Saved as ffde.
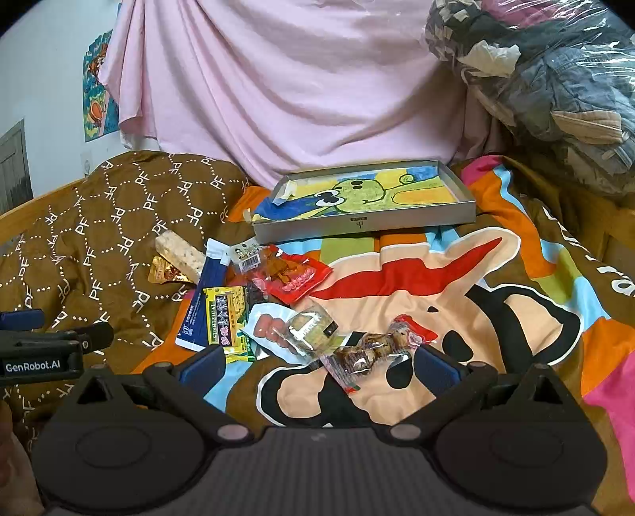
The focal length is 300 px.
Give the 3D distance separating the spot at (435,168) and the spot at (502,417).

~61.9cm.

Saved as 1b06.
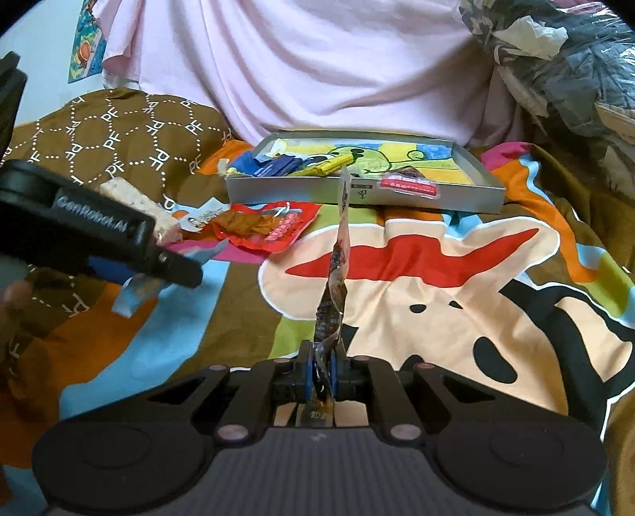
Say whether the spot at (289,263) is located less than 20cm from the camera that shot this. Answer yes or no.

No.

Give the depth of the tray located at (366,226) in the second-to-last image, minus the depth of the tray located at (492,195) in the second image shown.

12.4cm.

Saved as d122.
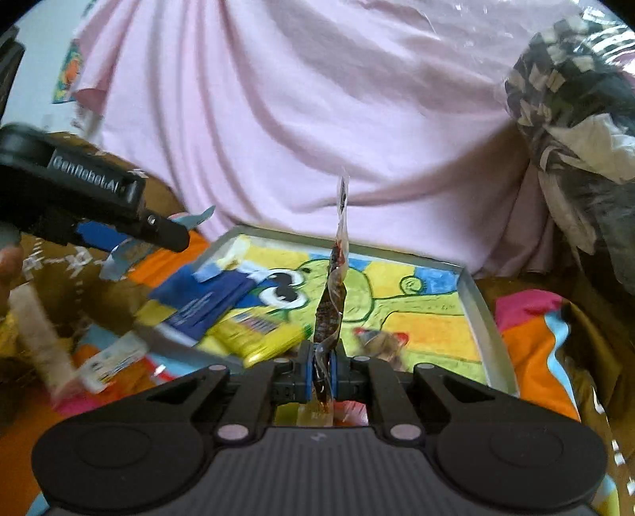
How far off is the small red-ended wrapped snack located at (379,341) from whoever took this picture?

~25.3cm.

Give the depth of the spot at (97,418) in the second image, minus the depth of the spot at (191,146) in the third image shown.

-34.5cm.

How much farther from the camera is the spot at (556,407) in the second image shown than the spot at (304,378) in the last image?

2.6cm.

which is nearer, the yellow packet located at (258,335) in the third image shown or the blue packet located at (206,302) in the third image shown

The yellow packet.

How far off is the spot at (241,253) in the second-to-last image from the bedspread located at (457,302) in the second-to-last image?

~21.1cm.

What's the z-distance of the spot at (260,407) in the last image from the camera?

~6.7cm.

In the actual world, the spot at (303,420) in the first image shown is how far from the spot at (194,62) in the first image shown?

~72.6cm.

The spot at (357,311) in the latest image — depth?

~33.3cm.

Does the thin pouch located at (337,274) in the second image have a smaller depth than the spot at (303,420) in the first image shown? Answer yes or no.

Yes.

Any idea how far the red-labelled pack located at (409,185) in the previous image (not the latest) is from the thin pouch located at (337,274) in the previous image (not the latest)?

~20.0cm.

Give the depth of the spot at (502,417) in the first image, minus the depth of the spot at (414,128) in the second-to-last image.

-42.8cm.

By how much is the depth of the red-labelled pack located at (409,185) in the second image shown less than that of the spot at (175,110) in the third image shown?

6.7cm.

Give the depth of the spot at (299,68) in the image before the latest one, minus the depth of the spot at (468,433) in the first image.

41.1cm.

